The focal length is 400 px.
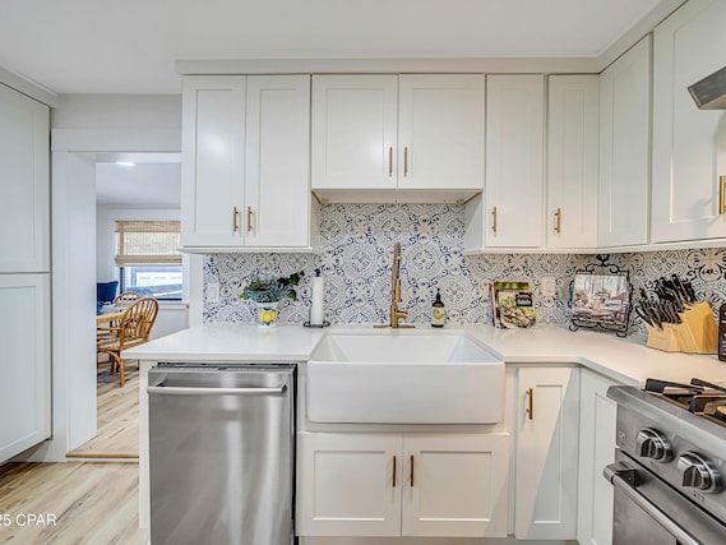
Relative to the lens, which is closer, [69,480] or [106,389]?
[69,480]

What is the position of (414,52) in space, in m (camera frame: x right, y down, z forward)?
(0.25, -1.06, 1.93)

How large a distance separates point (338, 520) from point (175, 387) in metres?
0.84

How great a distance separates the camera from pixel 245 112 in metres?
2.02

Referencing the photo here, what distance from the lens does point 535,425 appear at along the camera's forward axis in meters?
1.58

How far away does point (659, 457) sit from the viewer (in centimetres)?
97

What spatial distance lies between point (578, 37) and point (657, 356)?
1.43 m

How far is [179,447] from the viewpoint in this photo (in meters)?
1.60

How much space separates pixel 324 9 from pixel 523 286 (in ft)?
5.60

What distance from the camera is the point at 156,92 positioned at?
2.46m

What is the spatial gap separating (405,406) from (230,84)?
1.75 meters

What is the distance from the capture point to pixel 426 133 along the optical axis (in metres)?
1.98

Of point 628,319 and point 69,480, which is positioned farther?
point 69,480

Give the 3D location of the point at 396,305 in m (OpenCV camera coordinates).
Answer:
(0.18, 0.18, 2.20)

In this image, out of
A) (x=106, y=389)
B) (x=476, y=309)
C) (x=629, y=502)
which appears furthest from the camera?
(x=106, y=389)

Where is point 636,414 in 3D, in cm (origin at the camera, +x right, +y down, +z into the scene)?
(76, 39, 109)

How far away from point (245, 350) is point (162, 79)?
1.67 metres

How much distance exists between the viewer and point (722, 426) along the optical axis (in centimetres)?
86

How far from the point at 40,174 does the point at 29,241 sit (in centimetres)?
42

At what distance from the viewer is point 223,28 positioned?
1773 millimetres

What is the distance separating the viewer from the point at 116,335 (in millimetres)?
4721

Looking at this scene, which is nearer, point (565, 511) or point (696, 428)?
point (696, 428)

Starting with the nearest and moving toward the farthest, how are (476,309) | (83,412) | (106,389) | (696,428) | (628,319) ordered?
(696,428) < (628,319) < (476,309) < (83,412) < (106,389)
